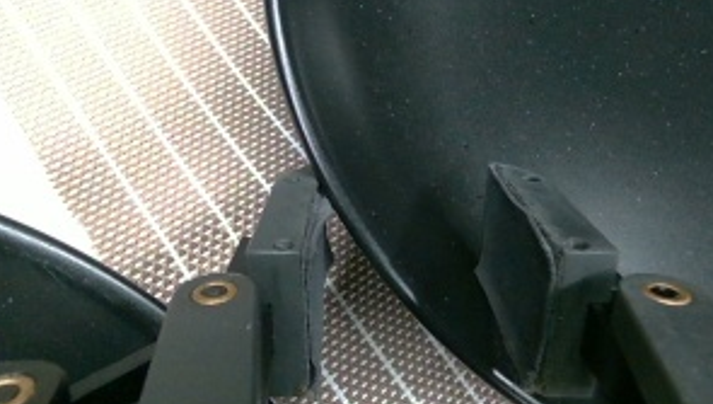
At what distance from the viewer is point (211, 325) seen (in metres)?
0.064

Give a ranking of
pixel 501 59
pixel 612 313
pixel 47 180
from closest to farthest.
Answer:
pixel 612 313, pixel 47 180, pixel 501 59

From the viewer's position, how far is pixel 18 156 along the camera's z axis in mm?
116

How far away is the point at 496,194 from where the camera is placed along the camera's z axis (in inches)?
3.73

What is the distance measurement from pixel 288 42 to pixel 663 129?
4.53 inches

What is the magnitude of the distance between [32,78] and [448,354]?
118 mm

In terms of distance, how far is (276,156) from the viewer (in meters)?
0.132

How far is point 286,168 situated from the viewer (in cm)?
13.2

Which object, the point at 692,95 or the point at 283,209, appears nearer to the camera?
the point at 283,209

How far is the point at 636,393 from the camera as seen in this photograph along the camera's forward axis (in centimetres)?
6.3

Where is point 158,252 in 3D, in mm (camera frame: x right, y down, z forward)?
(-44, 11, 117)

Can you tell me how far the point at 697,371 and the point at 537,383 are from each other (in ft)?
0.087

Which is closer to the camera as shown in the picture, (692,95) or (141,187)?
(141,187)

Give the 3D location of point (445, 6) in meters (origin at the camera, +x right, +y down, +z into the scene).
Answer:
(0.023, -0.051, 0.134)

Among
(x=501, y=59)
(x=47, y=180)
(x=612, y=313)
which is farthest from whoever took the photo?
(x=501, y=59)

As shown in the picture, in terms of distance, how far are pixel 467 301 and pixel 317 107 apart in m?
0.045

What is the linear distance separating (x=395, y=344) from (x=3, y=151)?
98 millimetres

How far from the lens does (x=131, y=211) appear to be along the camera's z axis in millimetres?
118

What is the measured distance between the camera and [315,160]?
92mm

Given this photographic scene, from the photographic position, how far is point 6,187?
11.3 cm

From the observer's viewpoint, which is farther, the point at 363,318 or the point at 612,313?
the point at 363,318

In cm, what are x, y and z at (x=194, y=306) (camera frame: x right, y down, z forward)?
(-2.0, 1.3, 6.7)

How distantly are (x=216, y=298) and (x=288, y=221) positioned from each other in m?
0.018
